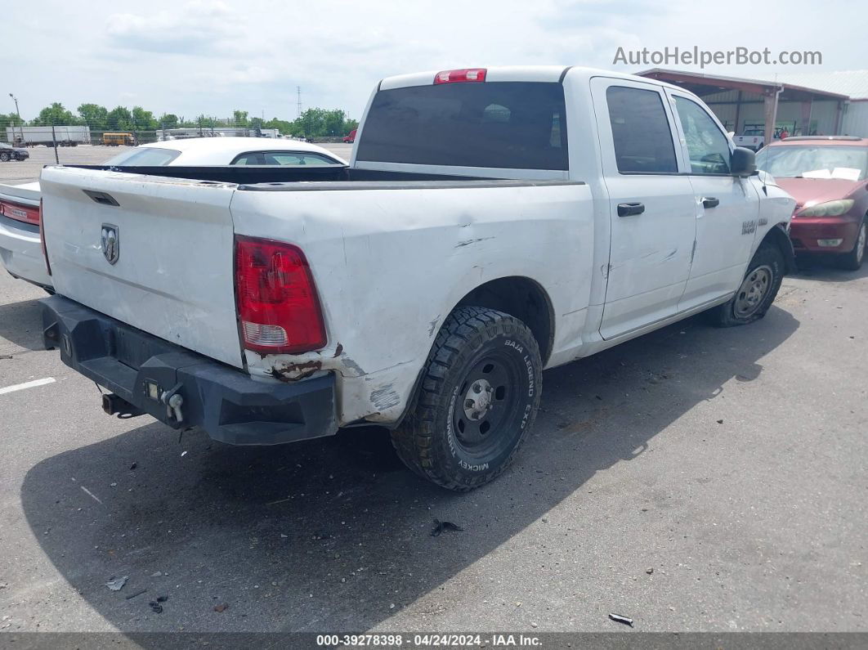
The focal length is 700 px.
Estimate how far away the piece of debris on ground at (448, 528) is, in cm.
318.8
